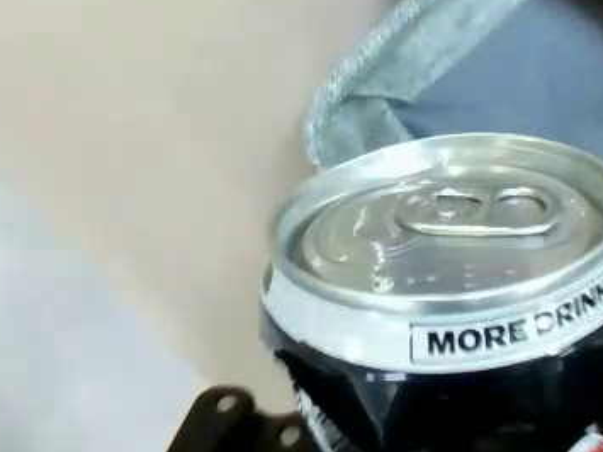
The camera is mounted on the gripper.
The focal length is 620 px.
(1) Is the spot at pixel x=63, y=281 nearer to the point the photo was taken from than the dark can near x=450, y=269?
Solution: No
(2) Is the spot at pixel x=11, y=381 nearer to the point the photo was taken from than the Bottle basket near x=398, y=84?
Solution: No
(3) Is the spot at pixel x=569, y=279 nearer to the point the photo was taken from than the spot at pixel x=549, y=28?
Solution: Yes
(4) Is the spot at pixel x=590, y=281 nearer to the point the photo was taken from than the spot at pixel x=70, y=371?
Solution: Yes
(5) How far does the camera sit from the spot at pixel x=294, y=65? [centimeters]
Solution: 31.0cm
